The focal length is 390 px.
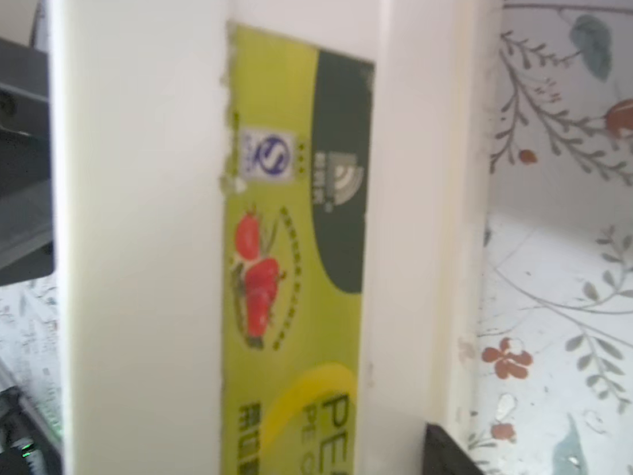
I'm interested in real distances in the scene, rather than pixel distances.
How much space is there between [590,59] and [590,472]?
0.470ft

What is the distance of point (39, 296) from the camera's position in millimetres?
375

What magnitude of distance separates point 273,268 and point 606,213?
13.9 centimetres

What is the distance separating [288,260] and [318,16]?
3.7 cm

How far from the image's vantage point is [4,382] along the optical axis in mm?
438

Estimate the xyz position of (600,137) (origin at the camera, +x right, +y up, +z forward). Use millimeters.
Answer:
(101, 33, 148)

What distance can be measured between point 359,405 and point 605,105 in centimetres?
13.7

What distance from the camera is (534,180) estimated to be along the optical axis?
0.159 meters

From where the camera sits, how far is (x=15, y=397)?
1.365ft

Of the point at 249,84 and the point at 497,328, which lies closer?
the point at 249,84

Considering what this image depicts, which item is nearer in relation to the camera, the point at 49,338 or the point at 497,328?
the point at 497,328

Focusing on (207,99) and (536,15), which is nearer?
(207,99)

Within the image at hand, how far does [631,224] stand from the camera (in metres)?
0.147

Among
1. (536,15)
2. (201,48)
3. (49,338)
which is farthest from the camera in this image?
(49,338)

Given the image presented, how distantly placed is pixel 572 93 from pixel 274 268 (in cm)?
14.3

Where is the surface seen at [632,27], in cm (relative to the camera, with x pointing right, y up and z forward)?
(10.7, 6.7, 14.2)

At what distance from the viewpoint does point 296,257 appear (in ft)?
0.226

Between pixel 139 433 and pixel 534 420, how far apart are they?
163 millimetres

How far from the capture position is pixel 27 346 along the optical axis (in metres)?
0.400

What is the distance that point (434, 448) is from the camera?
0.091 metres

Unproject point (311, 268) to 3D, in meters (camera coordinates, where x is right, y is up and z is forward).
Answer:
(-0.001, -0.005, 0.071)

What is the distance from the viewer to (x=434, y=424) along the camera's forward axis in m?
0.098

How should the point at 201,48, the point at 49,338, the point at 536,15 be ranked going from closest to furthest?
the point at 201,48
the point at 536,15
the point at 49,338
